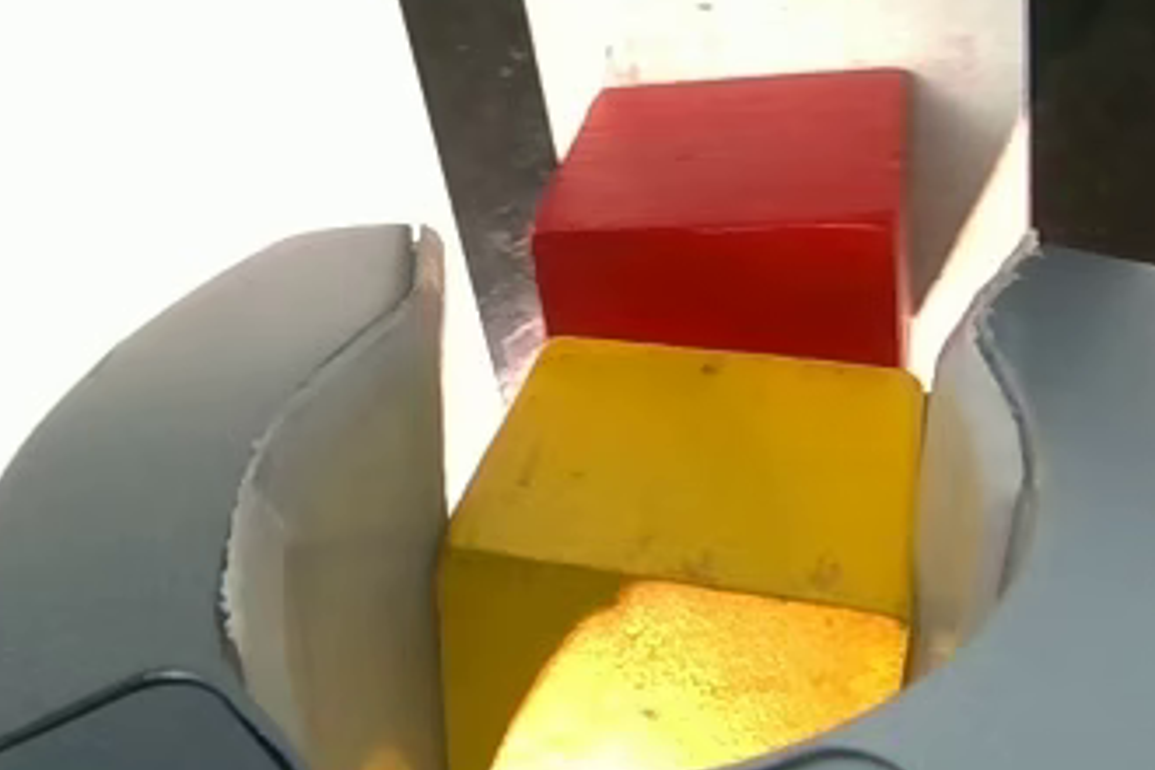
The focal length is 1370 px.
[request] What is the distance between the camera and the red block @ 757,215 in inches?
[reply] approximately 5.6 in
